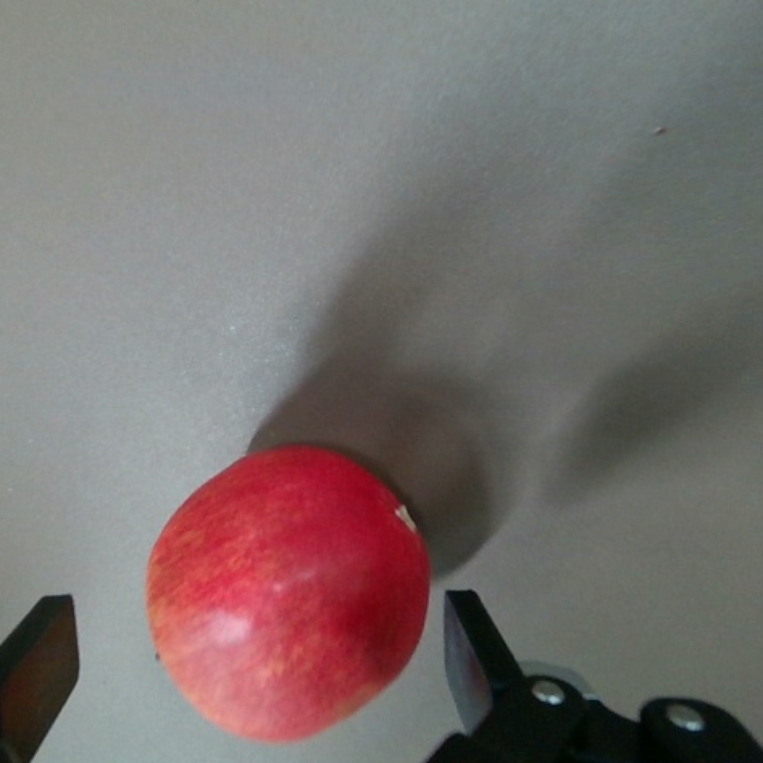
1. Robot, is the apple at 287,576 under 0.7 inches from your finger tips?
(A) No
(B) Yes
A
